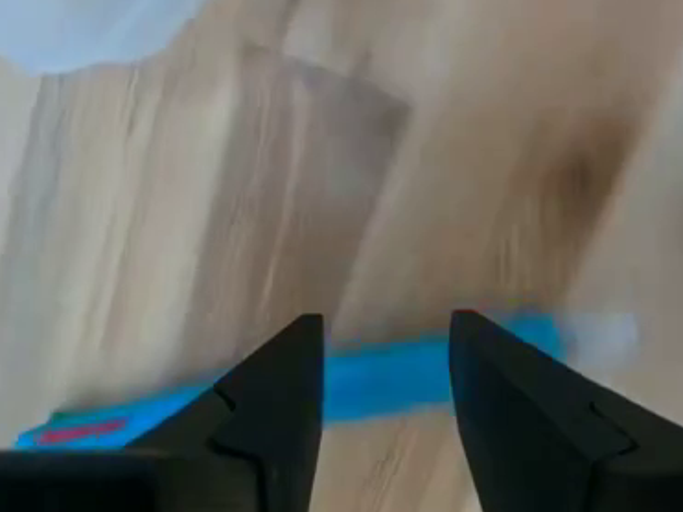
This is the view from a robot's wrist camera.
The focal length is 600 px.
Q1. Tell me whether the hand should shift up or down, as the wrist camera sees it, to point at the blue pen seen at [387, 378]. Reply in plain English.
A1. The gripper should go down.

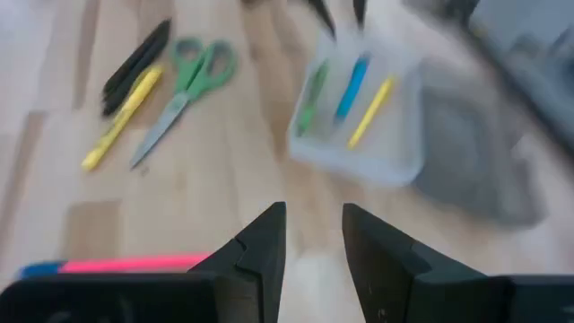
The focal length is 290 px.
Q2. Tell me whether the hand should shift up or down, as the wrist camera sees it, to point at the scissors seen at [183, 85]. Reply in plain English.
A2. The gripper should go up.

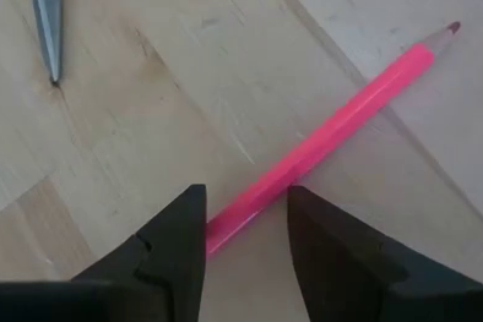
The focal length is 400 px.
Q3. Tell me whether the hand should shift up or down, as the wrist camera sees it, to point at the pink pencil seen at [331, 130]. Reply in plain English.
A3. The gripper should go up.

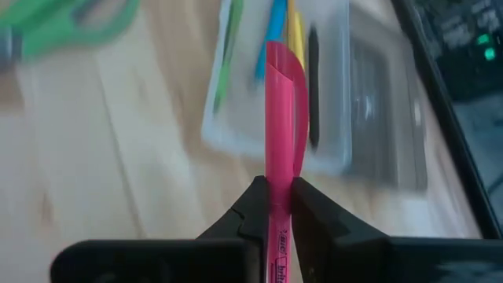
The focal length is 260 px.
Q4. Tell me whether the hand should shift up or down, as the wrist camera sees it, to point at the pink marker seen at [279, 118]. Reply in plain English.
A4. The gripper should go up.

